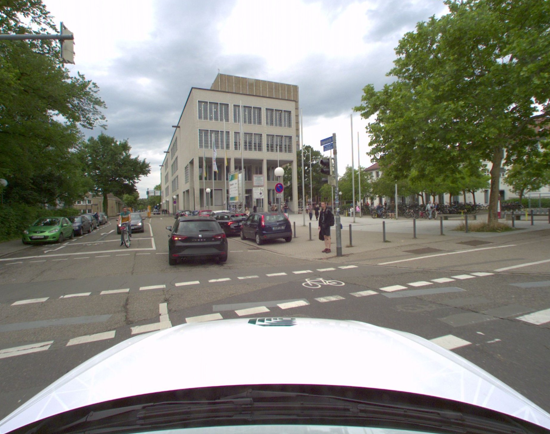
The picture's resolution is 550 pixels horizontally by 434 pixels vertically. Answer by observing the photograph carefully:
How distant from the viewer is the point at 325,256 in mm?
9422

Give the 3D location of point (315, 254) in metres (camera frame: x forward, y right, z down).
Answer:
(9.92, 1.35, 1.25)

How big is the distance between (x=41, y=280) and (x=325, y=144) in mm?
8822

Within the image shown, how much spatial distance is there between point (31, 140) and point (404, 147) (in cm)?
2228

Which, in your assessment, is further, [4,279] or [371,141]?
[371,141]

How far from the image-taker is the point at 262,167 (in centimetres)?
5258

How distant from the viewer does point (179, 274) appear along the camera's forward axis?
23.7ft

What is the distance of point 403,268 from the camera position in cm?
744

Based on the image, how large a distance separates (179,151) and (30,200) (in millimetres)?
37288

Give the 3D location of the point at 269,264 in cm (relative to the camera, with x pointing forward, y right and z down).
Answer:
(840, -18, 134)

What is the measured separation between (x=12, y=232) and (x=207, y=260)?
17.1 m

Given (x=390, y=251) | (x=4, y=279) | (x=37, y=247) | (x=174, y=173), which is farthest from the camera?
(x=174, y=173)

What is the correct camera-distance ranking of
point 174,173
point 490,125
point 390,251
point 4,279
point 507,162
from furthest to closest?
1. point 174,173
2. point 507,162
3. point 490,125
4. point 390,251
5. point 4,279

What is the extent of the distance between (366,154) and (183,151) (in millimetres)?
44485

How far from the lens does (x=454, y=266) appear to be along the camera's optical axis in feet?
24.9

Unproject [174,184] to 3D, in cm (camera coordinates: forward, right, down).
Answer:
(7143, -2506, -792)

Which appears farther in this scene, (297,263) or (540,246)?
(540,246)

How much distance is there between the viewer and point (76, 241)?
16.9m

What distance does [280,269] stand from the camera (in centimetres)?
755

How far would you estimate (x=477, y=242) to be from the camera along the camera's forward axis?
11019 mm

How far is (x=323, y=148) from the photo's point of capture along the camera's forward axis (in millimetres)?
9917

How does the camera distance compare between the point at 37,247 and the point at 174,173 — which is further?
the point at 174,173

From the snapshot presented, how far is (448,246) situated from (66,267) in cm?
1243
